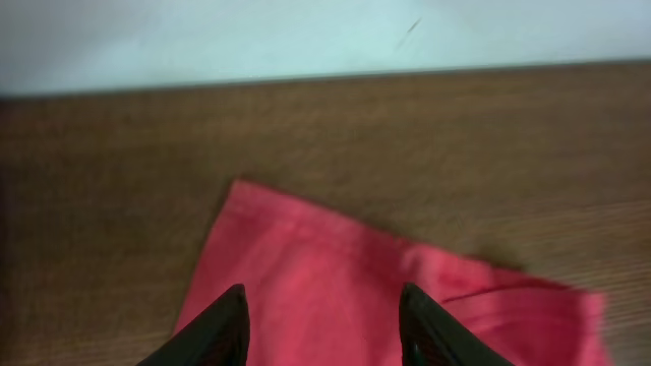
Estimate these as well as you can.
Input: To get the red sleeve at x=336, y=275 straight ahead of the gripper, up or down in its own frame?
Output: Down
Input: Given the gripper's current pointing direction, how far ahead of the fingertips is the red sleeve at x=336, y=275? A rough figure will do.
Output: Around 4 cm
